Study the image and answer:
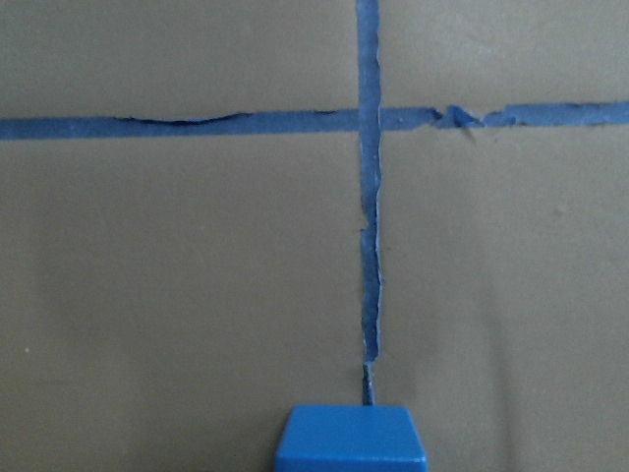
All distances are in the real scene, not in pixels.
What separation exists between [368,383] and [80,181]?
0.521 feet

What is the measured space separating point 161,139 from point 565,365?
0.668ft

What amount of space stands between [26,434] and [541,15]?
0.977 feet

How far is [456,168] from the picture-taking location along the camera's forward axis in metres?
0.199

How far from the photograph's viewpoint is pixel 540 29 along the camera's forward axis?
200 millimetres

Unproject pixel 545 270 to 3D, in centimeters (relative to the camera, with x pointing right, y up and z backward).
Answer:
(9.9, -1.6, -19.6)

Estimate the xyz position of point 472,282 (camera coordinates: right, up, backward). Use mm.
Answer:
(68, -21, -197)

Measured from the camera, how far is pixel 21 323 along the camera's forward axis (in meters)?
0.207

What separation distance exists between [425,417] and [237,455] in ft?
0.275

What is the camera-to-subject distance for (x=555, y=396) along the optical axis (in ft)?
0.635

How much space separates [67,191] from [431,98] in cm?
17.1

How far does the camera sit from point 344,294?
0.200 meters

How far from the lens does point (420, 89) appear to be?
0.202 meters

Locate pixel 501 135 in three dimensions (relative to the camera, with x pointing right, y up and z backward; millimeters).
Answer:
(81, 43, -199)

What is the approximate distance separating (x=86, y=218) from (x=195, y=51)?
0.091 m

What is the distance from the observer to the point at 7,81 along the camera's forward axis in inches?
8.36

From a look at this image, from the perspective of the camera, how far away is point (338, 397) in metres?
0.198

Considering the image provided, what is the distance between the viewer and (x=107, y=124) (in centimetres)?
20.9
